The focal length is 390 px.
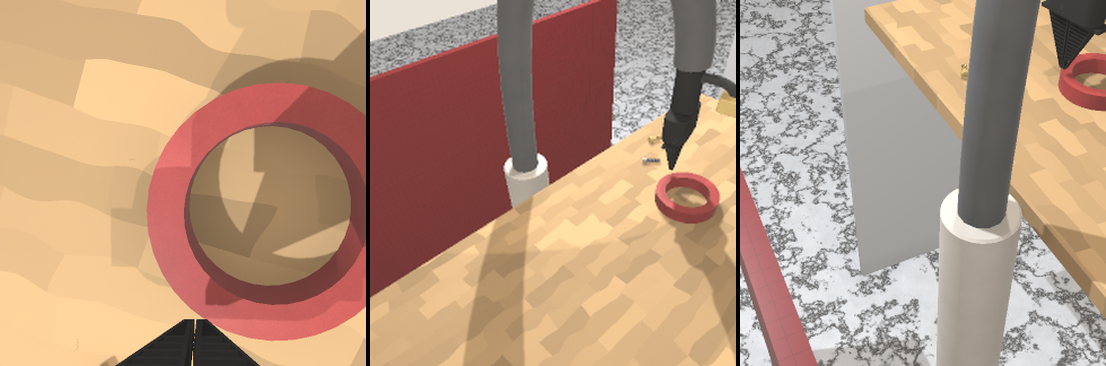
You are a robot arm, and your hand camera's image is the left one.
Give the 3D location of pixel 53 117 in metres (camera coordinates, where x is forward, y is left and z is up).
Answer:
(0.190, 0.062, 0.031)

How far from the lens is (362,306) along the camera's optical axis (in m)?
0.16

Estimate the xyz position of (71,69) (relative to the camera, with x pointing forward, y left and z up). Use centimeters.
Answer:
(18.8, 5.2, 5.4)

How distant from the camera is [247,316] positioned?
0.533ft

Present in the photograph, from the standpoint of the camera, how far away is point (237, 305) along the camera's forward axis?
163 millimetres

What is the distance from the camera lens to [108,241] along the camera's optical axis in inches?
7.55

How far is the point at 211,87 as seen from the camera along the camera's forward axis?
0.593 feet

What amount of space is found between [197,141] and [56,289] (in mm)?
104

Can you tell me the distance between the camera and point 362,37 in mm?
171

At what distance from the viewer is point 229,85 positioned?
18.0cm

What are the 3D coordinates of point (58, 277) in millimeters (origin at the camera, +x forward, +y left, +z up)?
(196, 61, -47)

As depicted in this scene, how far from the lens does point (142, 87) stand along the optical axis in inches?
7.26

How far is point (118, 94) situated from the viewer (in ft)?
0.61
